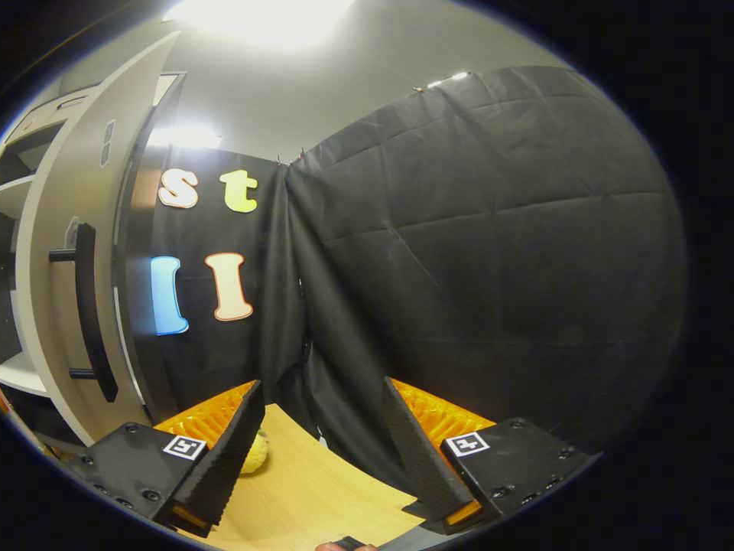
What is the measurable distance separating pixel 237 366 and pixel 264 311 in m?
0.316

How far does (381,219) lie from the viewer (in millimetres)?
830

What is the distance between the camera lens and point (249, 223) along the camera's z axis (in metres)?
1.071

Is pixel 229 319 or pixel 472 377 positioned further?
pixel 229 319

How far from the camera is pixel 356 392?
0.885 metres

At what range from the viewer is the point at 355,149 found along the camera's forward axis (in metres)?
0.907

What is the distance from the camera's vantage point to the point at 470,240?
630mm

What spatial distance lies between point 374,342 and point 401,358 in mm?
133

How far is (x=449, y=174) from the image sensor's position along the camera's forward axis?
0.654 m

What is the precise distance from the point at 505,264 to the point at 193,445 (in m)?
0.676

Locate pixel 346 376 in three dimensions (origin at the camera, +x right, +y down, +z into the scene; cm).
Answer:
(-6.9, 47.3, 92.3)

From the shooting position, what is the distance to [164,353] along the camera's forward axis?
0.607m

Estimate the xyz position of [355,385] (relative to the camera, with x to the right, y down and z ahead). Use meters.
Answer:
(-0.031, 0.501, 0.893)

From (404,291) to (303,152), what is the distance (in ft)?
3.445

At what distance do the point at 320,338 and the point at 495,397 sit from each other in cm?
76.6

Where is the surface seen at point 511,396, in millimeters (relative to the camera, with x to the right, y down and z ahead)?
(428, 366, 518)

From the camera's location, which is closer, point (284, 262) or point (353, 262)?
point (353, 262)

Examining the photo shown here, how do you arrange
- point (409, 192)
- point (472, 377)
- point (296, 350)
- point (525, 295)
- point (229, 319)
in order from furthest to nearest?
point (296, 350) > point (229, 319) > point (409, 192) > point (472, 377) > point (525, 295)

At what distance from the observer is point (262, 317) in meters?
1.020

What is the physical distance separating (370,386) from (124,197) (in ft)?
3.181

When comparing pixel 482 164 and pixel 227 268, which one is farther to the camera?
pixel 227 268

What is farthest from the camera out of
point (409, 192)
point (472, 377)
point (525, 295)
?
point (409, 192)

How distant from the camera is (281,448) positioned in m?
0.552
